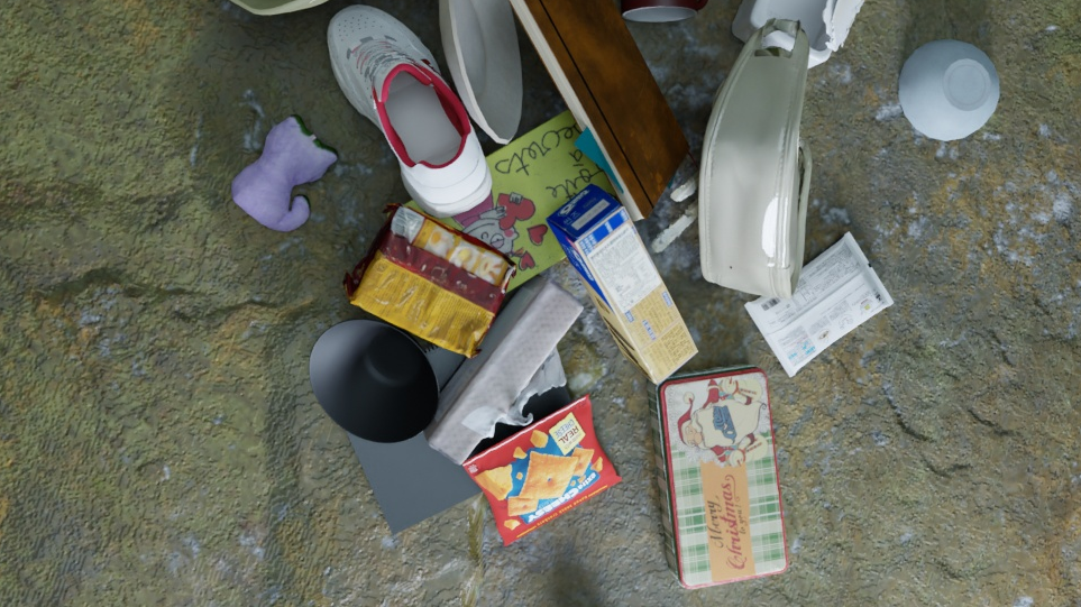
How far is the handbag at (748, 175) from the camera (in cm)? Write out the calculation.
Edge pixels: (773, 18), (746, 292)
Actual span ≈ 25.5 cm
Span in pixels = √((773 - 746)² + (292 - 18)²) = 275 px
Focal length ≈ 1030 px
Depth = focal length × actual span / span in pixels = 1030 × 25.5 / 275 = 95.5 cm
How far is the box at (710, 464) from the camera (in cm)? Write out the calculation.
Edge pixels: (706, 370), (730, 583)
Actual span ≈ 21.0 cm
Span in pixels = √((730 - 706)² + (583 - 370)²) = 214 px
Depth = focal length × actual span / span in pixels = 1030 × 21.0 / 214 = 101.1 cm
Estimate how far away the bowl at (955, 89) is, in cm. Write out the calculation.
Edge pixels: (897, 89), (1000, 89)
Actual span ≈ 10.5 cm
Span in pixels = 1000 - 897 = 103 px
Depth = focal length × actual span / span in pixels = 1030 × 10.5 / 103 = 105.0 cm
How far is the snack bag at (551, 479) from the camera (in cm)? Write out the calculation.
Edge pixels: (464, 469), (590, 400)
Actual span ≈ 13.5 cm
Span in pixels = √((590 - 464)² + (469 - 400)²) = 144 px
Depth = focal length × actual span / span in pixels = 1030 × 13.5 / 144 = 96.6 cm
